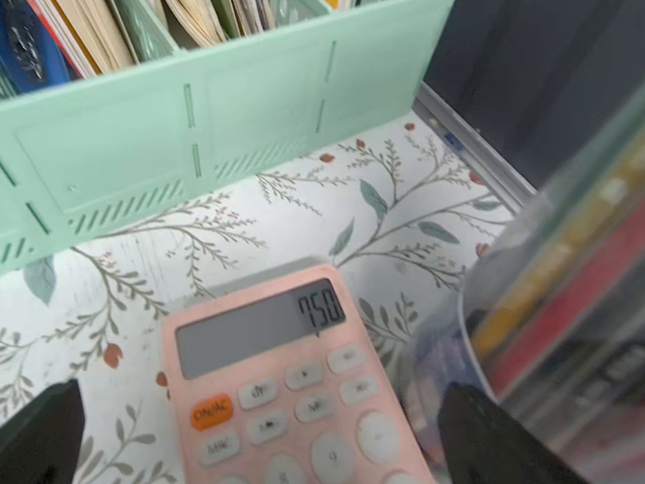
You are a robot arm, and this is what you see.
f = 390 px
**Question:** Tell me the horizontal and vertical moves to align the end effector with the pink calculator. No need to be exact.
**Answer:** 0.01 m right and 0.06 m down

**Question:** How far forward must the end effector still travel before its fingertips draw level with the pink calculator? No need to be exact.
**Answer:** 0.04 m

